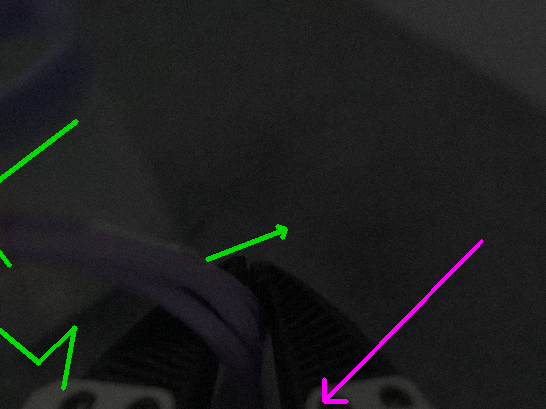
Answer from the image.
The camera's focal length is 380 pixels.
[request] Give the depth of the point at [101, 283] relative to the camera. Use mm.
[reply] 262
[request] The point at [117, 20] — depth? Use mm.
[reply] 304
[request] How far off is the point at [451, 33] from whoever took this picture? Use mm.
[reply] 369
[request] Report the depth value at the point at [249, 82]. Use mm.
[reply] 320
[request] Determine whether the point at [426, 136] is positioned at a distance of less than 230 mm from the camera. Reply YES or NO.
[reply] NO.
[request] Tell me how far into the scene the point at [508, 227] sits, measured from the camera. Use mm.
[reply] 351
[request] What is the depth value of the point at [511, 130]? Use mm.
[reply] 378
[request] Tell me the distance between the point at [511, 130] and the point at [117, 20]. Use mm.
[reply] 369
